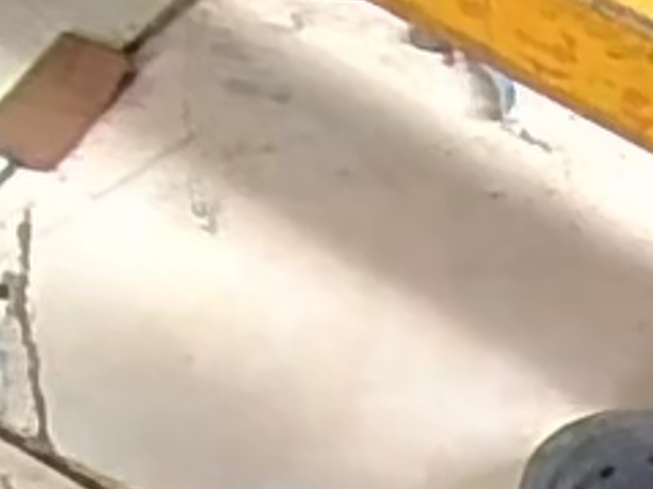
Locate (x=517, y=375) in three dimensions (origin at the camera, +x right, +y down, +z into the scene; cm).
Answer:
(8.7, 6.0, 70.4)

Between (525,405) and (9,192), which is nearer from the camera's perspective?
(525,405)

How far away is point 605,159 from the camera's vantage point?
76.1cm

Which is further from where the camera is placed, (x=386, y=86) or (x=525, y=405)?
(x=386, y=86)

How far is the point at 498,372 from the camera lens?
2.314ft

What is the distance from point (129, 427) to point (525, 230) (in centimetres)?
21.3

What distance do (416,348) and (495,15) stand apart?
0.514ft

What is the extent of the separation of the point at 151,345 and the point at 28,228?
0.307ft

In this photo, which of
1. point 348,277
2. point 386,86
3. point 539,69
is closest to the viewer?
point 539,69

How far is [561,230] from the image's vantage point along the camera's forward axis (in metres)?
0.76

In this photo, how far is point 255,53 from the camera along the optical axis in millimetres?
836

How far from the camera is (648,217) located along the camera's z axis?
75.1cm

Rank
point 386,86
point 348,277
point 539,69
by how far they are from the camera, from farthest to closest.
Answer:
point 386,86
point 348,277
point 539,69

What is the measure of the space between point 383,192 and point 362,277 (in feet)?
0.17

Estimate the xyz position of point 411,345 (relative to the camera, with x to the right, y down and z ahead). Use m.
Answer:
(0.039, 0.046, 0.714)

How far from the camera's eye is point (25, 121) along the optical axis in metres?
0.79

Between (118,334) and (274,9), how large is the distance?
21.8 centimetres

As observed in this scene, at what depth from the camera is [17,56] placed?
2.702ft

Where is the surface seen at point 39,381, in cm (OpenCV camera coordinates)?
(-12.9, 6.2, 71.1)

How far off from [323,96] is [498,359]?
0.19 meters

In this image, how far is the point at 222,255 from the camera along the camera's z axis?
0.75 m

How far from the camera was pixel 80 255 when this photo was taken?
75.4 centimetres

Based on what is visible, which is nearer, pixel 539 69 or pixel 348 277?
pixel 539 69
